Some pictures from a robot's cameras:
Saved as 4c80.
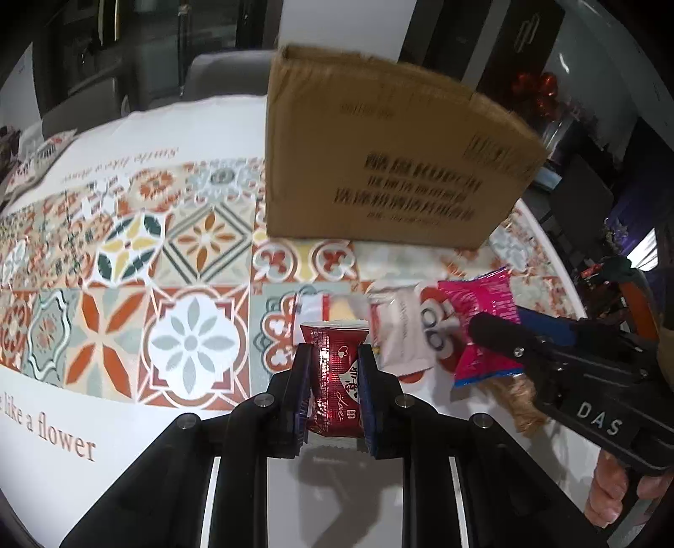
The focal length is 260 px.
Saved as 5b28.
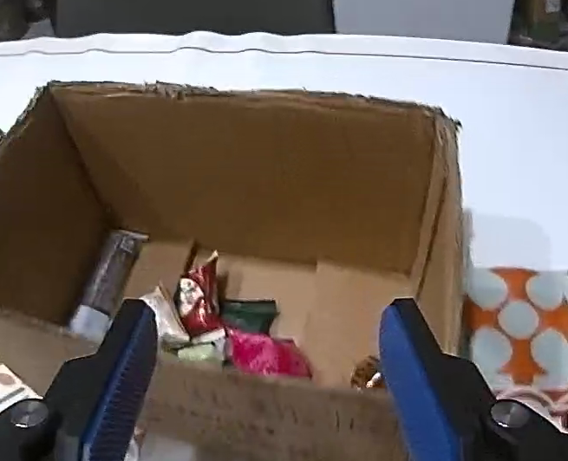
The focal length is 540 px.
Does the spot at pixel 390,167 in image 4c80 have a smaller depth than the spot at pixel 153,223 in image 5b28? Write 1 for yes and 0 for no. 1
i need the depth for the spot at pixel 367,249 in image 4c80 approx. 23.7 cm
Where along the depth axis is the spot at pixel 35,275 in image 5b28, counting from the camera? approx. 30.0 cm
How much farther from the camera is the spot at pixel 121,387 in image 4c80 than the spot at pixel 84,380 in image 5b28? 4.2 cm
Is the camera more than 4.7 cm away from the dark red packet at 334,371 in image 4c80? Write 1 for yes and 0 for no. 1
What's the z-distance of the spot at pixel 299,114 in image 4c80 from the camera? approx. 12.5 cm
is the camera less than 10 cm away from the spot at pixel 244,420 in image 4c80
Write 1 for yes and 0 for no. 1
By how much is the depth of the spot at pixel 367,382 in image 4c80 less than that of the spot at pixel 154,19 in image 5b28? 52.6 cm
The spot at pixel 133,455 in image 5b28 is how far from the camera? approx. 29.9 cm
